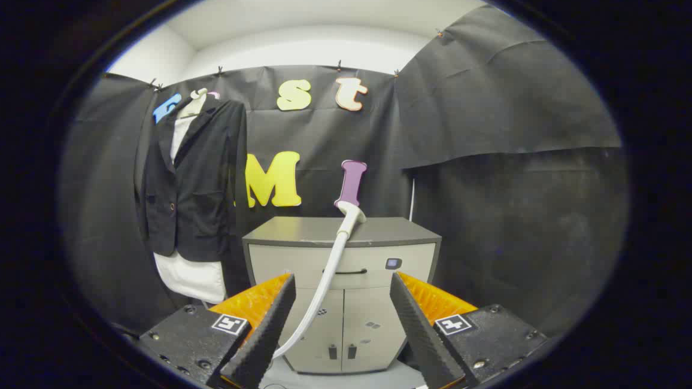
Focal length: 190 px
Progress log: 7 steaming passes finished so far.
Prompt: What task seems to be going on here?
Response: It looks like the robot is getting ready to steam a hanging jacket.

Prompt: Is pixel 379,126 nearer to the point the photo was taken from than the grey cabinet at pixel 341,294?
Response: no

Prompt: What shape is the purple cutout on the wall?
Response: It is shaped like a capital letter I.

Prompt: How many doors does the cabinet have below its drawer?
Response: Two doors

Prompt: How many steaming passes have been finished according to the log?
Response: The log says 7 steaming passes have been finished.

